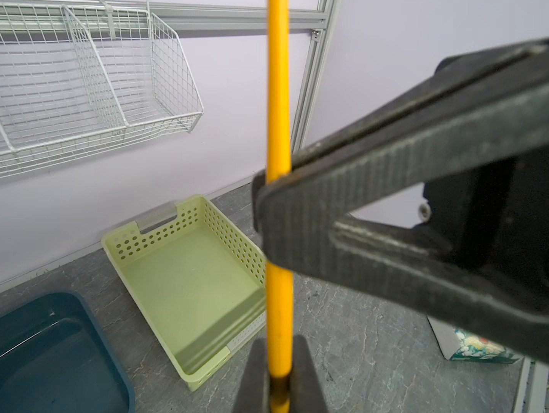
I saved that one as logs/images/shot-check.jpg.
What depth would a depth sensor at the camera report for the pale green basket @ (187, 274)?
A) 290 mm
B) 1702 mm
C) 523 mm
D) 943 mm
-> C
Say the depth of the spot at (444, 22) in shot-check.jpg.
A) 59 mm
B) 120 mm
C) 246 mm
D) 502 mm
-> D
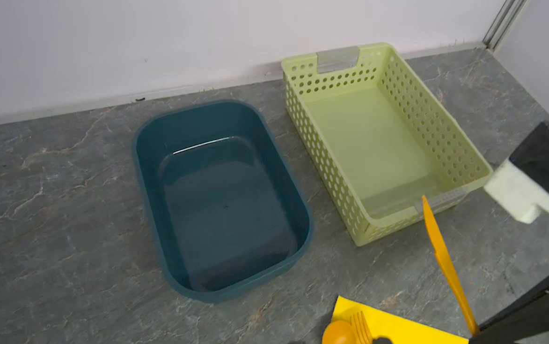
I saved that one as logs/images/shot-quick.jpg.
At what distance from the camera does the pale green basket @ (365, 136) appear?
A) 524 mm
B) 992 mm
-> A
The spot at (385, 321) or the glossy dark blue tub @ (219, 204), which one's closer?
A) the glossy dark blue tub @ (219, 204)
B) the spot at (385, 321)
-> B
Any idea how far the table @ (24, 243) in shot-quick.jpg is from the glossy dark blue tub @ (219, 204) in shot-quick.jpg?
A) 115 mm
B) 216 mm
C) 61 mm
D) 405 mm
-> B
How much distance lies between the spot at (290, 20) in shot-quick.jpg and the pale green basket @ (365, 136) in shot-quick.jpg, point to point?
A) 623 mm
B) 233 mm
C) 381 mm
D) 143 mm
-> B
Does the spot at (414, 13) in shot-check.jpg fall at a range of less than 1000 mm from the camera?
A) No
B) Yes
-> B
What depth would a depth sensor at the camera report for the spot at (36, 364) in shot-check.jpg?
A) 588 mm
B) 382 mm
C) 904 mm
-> B
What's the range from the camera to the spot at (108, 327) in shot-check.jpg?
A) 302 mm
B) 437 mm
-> B
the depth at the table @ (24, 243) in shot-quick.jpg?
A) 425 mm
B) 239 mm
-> A
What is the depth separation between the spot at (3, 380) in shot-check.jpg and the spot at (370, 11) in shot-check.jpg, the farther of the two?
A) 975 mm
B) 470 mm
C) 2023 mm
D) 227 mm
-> D
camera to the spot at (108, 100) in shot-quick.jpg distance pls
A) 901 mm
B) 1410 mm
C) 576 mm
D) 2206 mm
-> C
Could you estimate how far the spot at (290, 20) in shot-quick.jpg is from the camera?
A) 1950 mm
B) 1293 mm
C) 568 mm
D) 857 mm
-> C
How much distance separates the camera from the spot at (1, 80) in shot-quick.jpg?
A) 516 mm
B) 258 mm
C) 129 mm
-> A
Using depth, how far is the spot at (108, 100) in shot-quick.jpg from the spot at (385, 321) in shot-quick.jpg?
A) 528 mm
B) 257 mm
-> A
